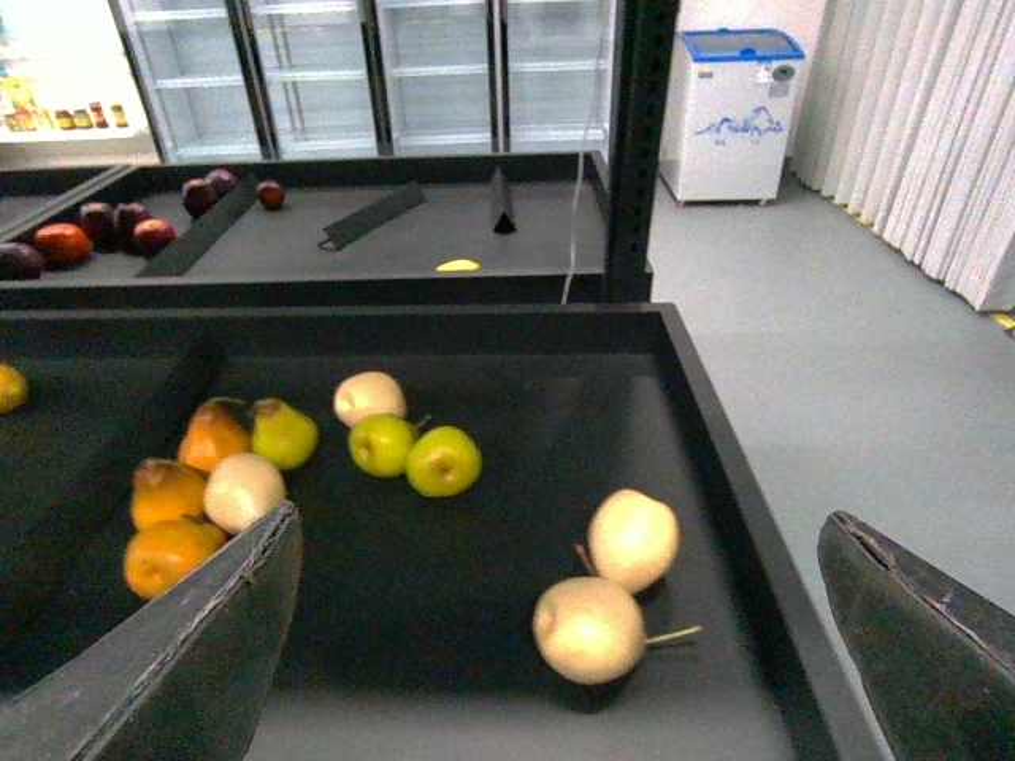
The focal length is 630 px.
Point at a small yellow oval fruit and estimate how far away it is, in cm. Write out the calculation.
Pixel: (631, 530)
Edge pixels: (593, 516), (671, 561)
Apparent size = √((671 − 593)² + (561 − 516)²) = 90 px
Physical size ≈ 7.6 cm
Depth = focal length × physical size / apparent size = 630 × 7.6 / 90 = 53.2 cm
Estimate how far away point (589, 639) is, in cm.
45.6
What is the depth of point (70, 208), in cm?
132.1
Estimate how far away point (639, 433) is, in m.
0.765
